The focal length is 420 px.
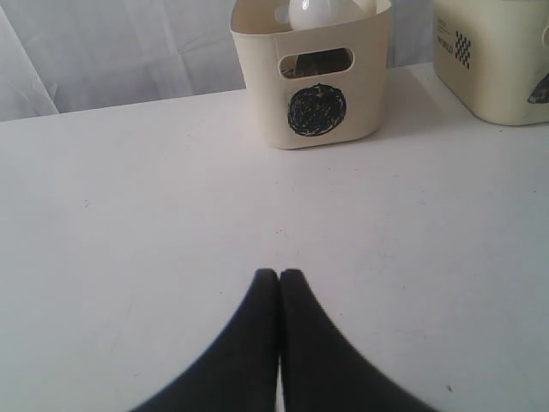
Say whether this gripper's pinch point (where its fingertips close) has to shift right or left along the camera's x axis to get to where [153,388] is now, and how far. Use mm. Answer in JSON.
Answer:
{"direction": "left", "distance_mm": 80}

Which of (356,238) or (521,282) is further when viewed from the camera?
(356,238)

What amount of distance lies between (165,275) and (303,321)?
0.301 m

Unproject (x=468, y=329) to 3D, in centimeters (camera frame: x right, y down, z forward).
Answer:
(13.0, 9.4, 28.3)

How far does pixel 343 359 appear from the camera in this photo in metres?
0.074

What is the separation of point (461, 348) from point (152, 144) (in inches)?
17.98

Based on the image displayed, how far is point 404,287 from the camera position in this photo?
321 millimetres

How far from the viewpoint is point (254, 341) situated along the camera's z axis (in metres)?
0.080

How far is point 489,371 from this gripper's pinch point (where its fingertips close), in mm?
204

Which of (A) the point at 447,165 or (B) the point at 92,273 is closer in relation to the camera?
(B) the point at 92,273

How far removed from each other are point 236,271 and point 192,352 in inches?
3.12

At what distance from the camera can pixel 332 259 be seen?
354 millimetres

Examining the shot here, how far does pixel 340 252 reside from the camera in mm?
359

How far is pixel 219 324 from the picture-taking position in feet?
1.031

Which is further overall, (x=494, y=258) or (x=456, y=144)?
(x=456, y=144)

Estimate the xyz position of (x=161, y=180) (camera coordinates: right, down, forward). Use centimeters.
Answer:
(-13.3, -0.8, 50.3)

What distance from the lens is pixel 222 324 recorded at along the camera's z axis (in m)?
0.314

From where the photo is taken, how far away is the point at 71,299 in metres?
0.359

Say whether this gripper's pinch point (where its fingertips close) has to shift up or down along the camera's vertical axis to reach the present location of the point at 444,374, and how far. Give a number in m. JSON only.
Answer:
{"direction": "down", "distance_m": 0.082}

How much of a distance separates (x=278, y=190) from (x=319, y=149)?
0.302 ft

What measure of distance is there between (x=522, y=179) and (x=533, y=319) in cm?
17.0

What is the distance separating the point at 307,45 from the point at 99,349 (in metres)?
0.326

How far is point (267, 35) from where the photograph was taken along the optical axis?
1.370 feet

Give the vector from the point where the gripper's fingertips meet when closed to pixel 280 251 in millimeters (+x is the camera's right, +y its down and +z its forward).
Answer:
(4, 25, 253)

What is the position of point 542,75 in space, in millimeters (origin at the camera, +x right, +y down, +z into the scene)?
(276, -114, 437)

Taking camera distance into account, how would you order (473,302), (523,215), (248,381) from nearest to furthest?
(248,381) < (473,302) < (523,215)

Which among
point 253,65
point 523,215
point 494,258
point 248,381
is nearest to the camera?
point 248,381
